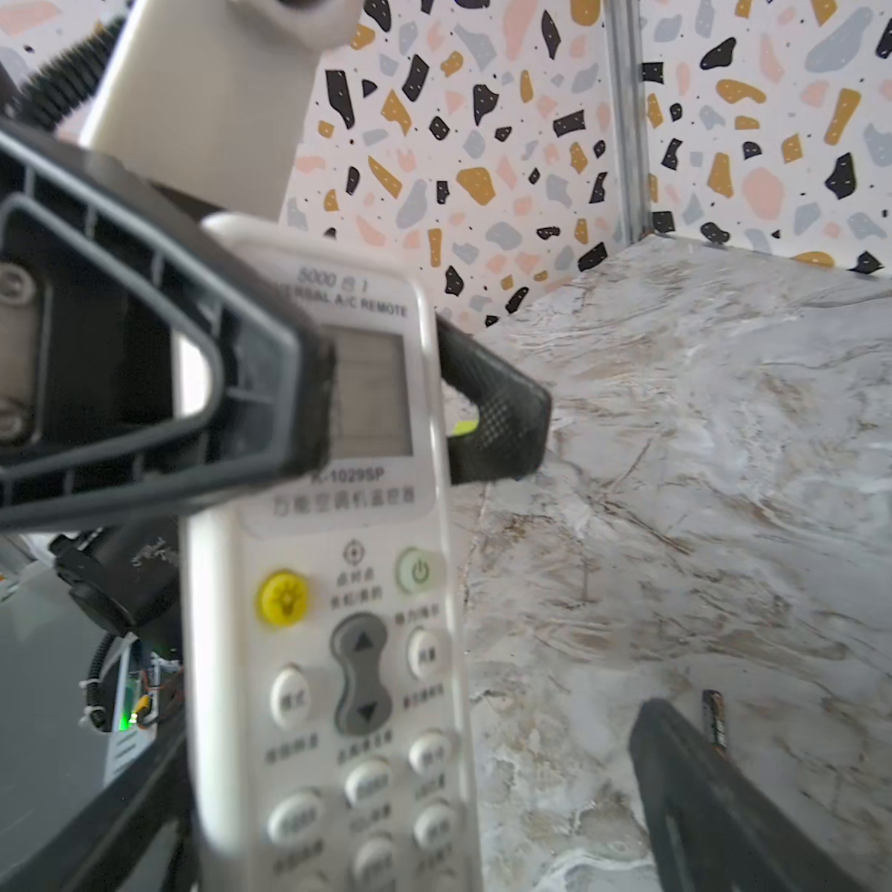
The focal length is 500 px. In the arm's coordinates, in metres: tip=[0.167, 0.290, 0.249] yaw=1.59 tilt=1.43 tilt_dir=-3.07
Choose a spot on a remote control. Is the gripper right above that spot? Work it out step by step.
Remote control: pixel (328, 685)
Spot straight below the gripper: (422, 726)
Offset right in the picture ~ -0.010 m
Offset up in the picture ~ -0.002 m
Picture right, in the arm's axes = (cos(yaw), sin(yaw)) = (cos(1.59), sin(1.59)) = (-0.019, 1.000)
Picture up, in the arm's axes = (-sin(yaw), cos(yaw)) = (-1.000, -0.019)
Move = offset right * picture right + offset up * picture up = -0.010 * (-0.019, 1.000) + (-0.002) * (-1.000, -0.019) = (0.002, -0.010) m
Target = tip + move = (0.167, 0.290) + (0.002, -0.010) = (0.169, 0.280) m
Distance to move = sqrt(0.002**2 + (-0.010)**2) = 0.010 m
Lined up (within 0.02 m)? 0.010 < 0.02, so yes
